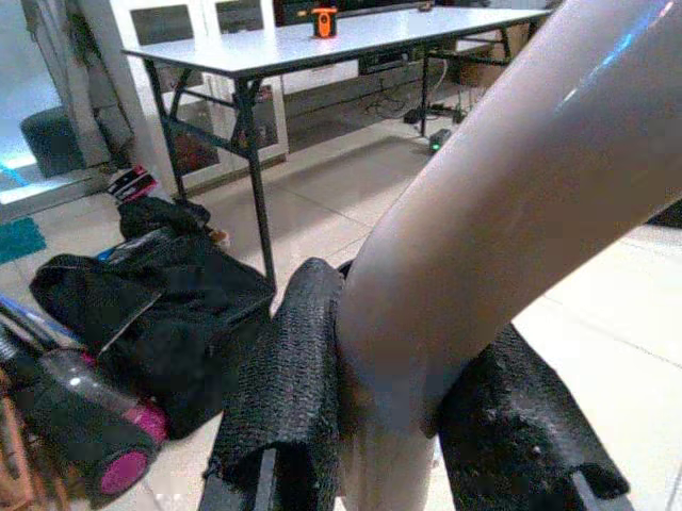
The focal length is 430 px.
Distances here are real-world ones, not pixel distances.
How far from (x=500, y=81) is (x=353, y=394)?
0.05 metres

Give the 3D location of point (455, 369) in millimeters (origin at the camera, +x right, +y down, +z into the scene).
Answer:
(17, 17, 64)

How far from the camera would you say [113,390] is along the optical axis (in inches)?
32.60

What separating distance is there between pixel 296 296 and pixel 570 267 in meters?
0.04

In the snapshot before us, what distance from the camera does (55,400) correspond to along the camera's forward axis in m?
0.77

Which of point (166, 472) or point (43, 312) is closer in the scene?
point (166, 472)

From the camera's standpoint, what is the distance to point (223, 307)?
38.38 inches

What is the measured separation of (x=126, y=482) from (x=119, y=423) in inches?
5.25

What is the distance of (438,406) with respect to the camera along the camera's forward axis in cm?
7.0

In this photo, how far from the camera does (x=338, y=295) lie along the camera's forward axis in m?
0.07

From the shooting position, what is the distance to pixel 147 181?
1.29 m

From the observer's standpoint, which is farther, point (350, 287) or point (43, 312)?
point (43, 312)

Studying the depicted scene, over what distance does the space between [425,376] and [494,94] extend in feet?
0.14

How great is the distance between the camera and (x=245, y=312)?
965mm

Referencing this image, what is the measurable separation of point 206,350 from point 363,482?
0.86m

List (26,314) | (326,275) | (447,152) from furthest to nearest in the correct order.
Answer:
(26,314), (326,275), (447,152)

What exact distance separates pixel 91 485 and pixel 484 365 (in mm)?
986

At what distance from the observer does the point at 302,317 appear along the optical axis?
67 millimetres

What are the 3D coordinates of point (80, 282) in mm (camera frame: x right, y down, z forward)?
(-538, 60, 894)

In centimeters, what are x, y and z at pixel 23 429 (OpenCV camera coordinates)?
(-56.8, 31.5, 77.9)

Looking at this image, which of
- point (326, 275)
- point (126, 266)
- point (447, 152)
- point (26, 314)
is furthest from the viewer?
point (126, 266)

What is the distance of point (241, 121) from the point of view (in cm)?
110.2

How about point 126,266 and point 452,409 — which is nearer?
point 452,409
